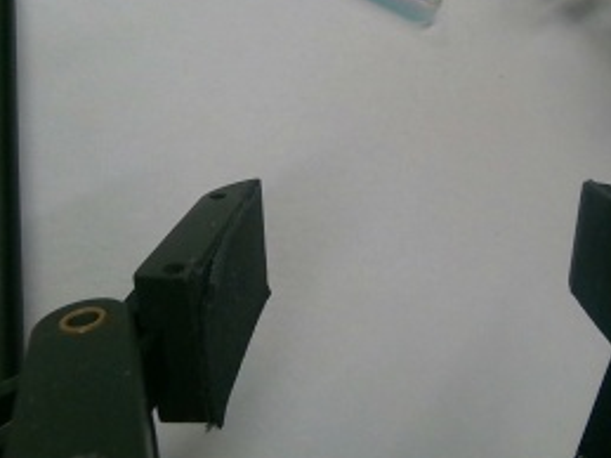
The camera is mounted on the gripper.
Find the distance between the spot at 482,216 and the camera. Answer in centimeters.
20.8 cm

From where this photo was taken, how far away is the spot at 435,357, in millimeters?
173 mm

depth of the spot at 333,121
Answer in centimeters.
20.2 cm

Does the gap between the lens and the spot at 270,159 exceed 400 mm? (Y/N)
N

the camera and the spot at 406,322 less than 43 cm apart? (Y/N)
Y

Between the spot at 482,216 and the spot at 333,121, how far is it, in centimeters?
7.3 cm

